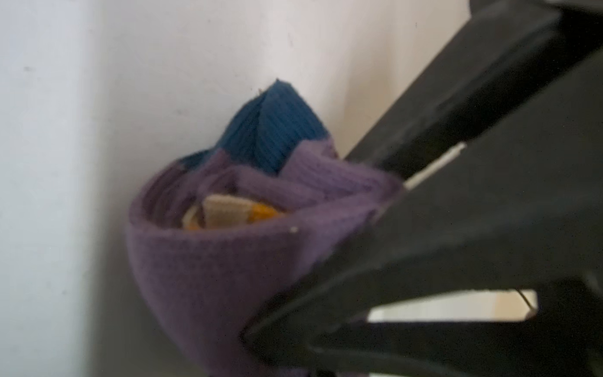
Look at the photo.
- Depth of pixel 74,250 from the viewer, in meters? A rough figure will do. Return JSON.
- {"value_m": 0.06}
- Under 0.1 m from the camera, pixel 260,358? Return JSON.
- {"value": true}
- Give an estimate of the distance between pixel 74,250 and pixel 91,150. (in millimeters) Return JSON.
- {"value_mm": 22}
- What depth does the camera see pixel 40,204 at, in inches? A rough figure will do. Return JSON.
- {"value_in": 2}
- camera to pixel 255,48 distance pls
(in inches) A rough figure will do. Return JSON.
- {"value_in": 4}
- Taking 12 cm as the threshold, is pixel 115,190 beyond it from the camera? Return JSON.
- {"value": false}
